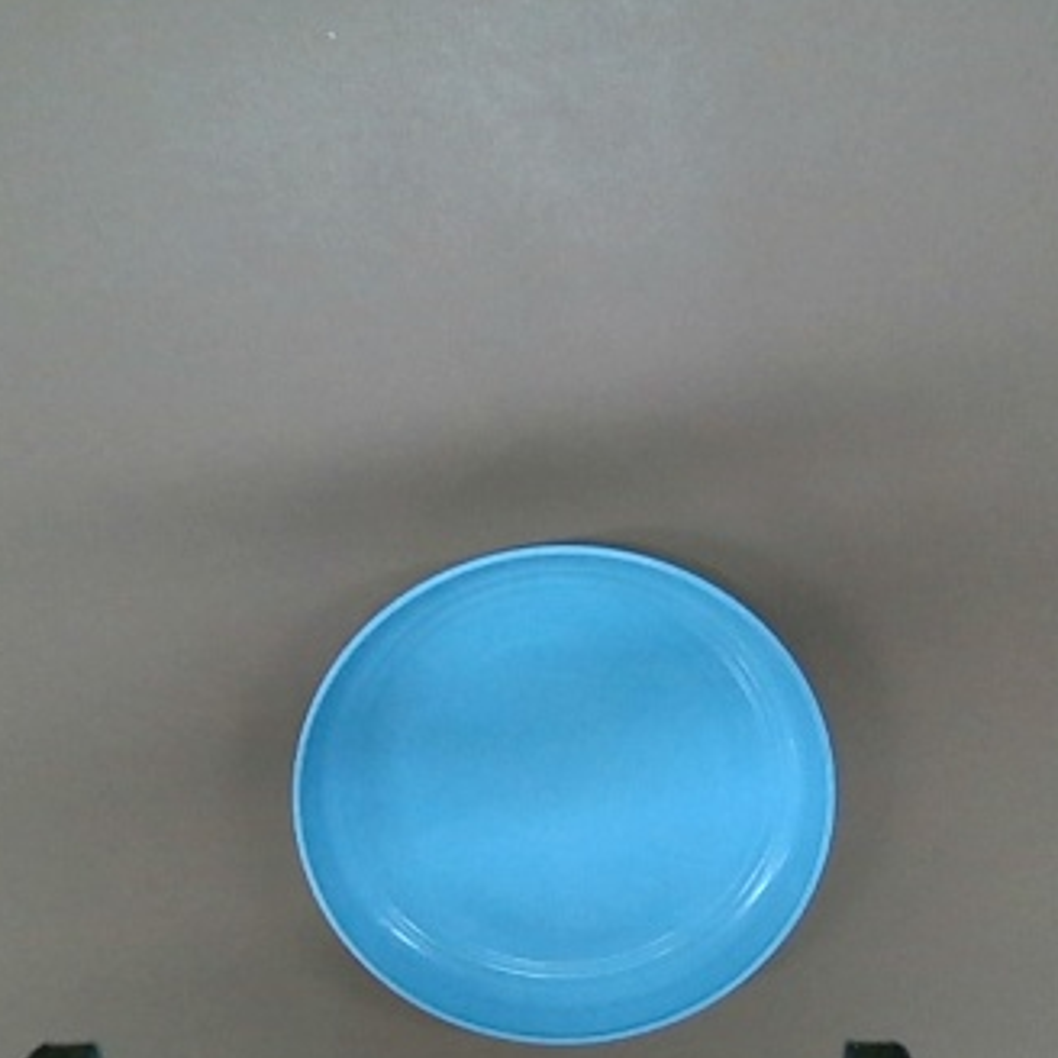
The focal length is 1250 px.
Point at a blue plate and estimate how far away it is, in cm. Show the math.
Pixel: (562, 769)
Opposite edges: (295, 795), (833, 795)
Size in pixels = 833 - 295 = 538 px
Real size ≈ 19.7 cm
Distance from the camera = focal length · real size / size in pixels = 1250 · 19.7 / 538 = 45.8 cm
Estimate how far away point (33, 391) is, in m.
0.437
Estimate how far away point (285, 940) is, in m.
0.494
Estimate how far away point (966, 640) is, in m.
0.468
